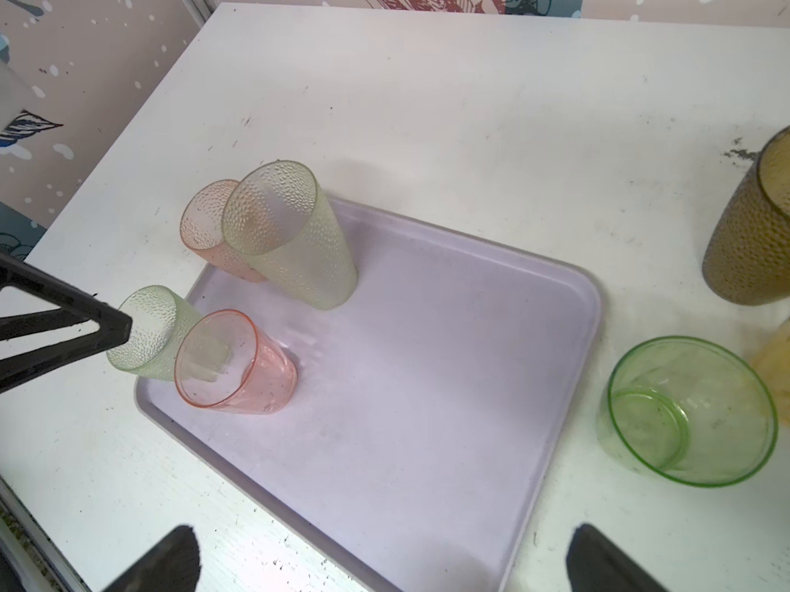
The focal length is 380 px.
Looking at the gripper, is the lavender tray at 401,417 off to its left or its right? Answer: Right
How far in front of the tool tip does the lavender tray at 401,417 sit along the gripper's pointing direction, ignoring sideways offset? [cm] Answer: 18.3 centimeters
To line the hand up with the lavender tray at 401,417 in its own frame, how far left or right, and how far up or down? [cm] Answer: Right 1.7 centimeters, down 11.2 centimeters
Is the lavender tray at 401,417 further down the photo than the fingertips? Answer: No
